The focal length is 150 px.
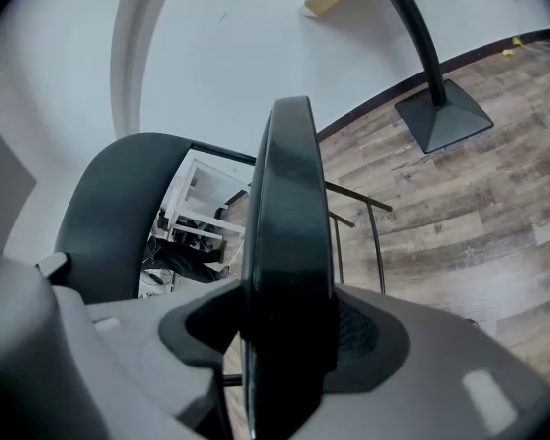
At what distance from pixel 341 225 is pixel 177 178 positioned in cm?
185.3

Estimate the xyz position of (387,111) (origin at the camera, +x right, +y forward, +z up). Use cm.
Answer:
(67.4, 62.5, 64.0)

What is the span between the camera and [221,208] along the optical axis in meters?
2.504

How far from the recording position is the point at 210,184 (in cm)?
178.1

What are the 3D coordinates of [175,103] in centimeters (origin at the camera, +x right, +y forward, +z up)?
(-71.8, 76.9, 79.7)

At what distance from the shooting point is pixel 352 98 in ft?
2.226

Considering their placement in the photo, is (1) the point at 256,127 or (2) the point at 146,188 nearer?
(2) the point at 146,188

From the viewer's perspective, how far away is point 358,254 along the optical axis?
643 mm

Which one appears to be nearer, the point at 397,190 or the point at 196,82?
the point at 397,190

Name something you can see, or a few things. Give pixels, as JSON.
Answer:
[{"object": "seat", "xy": [287, 242]}, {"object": "backrest", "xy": [112, 214]}]

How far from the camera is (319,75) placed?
1.934ft

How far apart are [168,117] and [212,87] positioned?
48.6 centimetres

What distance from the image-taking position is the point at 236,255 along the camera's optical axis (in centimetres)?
165.6

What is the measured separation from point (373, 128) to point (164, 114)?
148.2cm

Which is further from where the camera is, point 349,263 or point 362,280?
point 349,263

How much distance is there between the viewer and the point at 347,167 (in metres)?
0.800

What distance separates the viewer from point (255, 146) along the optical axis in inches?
45.62

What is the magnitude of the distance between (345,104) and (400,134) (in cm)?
39.2
